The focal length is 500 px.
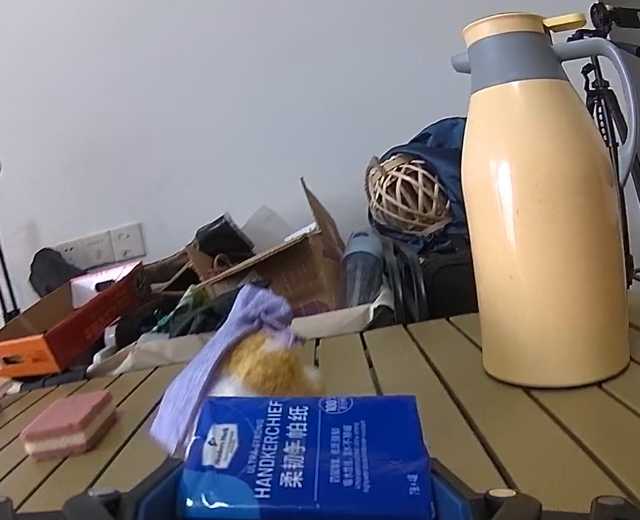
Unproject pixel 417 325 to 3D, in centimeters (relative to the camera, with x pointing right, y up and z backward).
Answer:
(13.0, -8.5, -65.5)

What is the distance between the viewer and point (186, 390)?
0.327 metres

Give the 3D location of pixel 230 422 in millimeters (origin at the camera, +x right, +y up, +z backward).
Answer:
(-26, -47, -138)

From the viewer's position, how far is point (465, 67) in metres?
0.429

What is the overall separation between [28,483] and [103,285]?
0.763m

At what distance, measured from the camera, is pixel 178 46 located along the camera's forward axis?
1.223m

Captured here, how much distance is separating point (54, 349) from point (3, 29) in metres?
1.122

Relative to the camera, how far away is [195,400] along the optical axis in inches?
12.15

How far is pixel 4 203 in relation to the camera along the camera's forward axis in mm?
1241

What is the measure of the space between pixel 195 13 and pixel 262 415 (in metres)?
1.335

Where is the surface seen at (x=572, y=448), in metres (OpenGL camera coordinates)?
(0.164, -0.114, -0.275)

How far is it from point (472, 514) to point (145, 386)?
58.8 cm

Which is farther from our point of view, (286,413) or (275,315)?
(275,315)

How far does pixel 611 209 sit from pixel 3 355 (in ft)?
3.048

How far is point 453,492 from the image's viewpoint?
10.5 cm

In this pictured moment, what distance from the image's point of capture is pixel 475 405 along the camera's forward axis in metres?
0.376

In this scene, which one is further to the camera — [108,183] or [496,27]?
[108,183]

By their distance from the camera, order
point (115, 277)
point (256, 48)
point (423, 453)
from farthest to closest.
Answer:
point (256, 48) → point (115, 277) → point (423, 453)

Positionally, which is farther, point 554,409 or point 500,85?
point 500,85

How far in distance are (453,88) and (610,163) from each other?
0.948 meters

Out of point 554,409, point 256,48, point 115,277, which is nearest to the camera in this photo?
point 554,409

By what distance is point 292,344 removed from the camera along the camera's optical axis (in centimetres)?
33.4

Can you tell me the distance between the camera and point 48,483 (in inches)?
13.86
